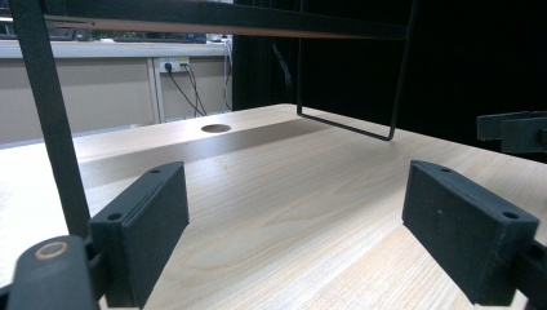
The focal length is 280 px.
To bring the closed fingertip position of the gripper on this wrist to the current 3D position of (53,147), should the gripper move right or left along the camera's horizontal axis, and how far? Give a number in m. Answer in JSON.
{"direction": "left", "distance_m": 0.129}

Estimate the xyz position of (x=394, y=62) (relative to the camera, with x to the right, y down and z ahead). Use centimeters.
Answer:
(41.1, -31.5, 94.8)

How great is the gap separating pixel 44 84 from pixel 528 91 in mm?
940

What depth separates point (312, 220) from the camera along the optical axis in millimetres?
246

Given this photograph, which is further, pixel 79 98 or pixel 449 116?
pixel 79 98

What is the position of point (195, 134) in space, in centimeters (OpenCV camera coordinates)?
(-12.9, -3.4, 46.5)

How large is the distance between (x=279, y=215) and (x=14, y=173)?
0.303 meters

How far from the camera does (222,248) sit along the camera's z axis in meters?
0.207

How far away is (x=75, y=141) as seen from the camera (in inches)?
16.45

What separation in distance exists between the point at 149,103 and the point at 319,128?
4.042 ft

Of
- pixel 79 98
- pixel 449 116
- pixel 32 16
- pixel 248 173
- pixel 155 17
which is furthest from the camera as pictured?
pixel 79 98

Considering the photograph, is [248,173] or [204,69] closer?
[248,173]

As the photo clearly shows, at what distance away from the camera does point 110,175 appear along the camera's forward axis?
321 millimetres

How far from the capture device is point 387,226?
239 millimetres

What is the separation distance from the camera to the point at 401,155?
39.8 cm

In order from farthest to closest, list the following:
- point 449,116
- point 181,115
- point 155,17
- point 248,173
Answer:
1. point 181,115
2. point 449,116
3. point 248,173
4. point 155,17

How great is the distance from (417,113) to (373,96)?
0.178 m

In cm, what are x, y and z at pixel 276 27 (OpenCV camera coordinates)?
(0.3, -11.8, 25.9)

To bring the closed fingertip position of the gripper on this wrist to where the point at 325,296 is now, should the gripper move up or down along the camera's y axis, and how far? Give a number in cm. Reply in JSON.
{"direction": "down", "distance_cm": 7.8}

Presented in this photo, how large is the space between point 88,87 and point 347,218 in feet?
4.561

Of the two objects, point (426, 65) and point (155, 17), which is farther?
point (426, 65)

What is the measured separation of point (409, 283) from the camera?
0.179m

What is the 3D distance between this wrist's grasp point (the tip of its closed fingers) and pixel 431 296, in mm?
131

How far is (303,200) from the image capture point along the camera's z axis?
27.5cm

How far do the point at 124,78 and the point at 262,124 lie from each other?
1.109 meters

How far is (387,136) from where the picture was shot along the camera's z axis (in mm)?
487

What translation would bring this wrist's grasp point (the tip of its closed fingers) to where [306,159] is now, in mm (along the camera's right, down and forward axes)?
(35, -2, 265)
